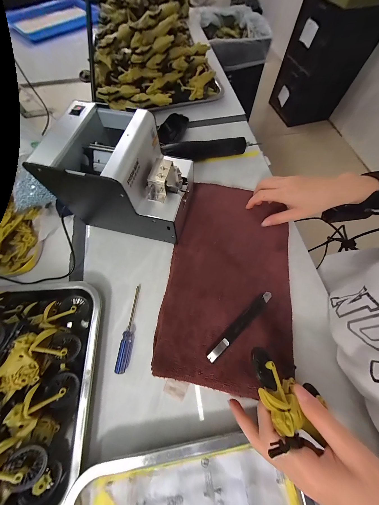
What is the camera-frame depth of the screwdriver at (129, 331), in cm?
26.3
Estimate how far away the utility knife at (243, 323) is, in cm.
25.3
